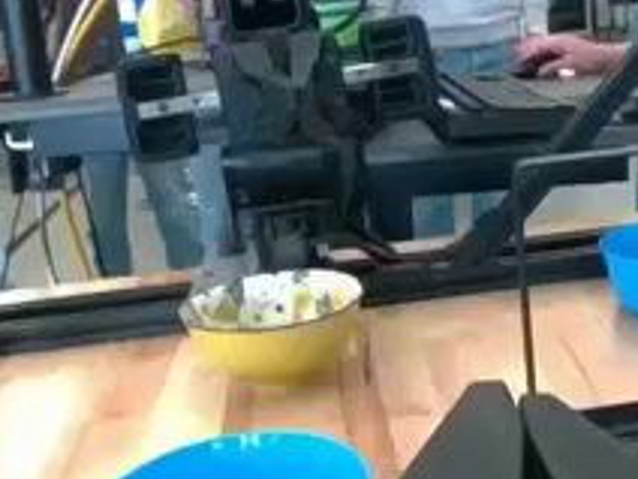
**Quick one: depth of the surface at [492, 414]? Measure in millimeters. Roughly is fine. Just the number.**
96

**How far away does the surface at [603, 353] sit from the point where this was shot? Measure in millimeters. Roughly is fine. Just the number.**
718

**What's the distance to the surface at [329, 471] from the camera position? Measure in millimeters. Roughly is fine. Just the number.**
464

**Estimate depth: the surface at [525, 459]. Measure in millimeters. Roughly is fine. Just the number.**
86

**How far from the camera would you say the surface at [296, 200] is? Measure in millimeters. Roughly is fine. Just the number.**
763

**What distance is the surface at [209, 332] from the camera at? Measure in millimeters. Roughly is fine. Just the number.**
688

